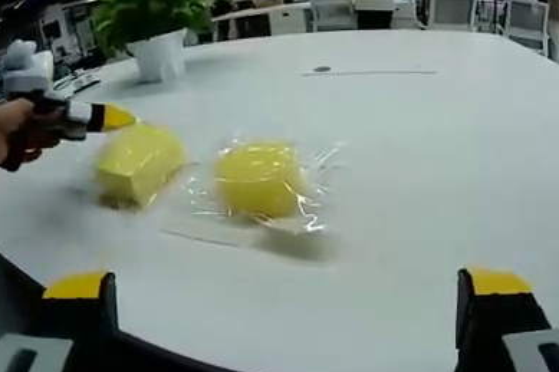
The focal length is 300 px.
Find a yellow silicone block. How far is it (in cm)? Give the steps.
Position in the image: (259, 175)
Endpoints: (217, 179), (302, 179)
Apparent span = 302 - 217 = 85 px
Real span ≈ 7.5 cm
Distance from the camera = focal length * real span / apparent span = 300 * 7.5 / 85 = 26.5 cm
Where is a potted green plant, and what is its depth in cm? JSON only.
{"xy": [144, 17], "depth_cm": 67.5}
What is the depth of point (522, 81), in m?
0.483
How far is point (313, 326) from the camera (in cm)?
16.5
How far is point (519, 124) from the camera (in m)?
0.338
